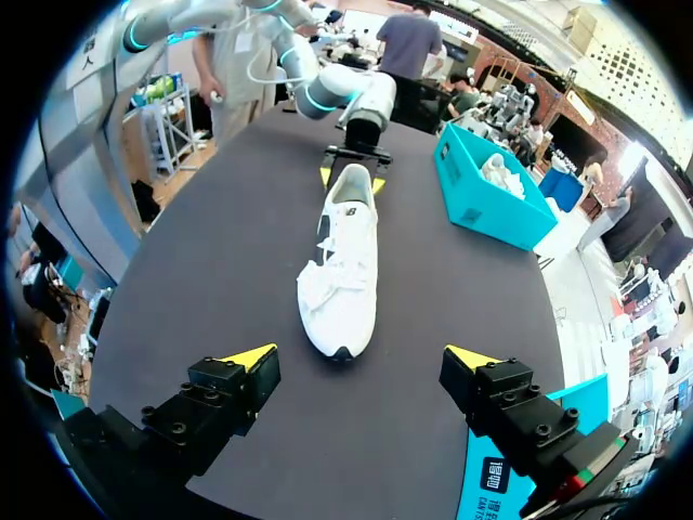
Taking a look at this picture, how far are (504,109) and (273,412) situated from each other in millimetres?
5284

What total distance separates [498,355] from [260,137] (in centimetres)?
81.4

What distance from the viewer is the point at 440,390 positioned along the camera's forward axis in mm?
292

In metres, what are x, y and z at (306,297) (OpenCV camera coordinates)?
(-0.067, 0.038, 0.272)

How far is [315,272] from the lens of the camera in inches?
11.19

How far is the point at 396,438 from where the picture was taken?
0.242 meters

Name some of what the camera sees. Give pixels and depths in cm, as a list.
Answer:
- white shoe [343, 261]: 28.3 cm

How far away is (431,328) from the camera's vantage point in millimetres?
348

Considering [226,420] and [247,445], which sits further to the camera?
[247,445]

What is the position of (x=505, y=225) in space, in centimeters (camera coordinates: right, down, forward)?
(36.1, -10.2, 48.6)

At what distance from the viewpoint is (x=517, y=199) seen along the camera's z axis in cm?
41.7

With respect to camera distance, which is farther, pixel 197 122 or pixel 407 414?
pixel 197 122

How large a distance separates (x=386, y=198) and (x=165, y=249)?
477 millimetres

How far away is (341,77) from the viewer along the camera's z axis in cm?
39.6

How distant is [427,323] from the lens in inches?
13.83

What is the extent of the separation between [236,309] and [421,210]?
432mm

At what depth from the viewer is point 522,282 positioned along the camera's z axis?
46.8cm

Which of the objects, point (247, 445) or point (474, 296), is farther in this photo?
point (474, 296)
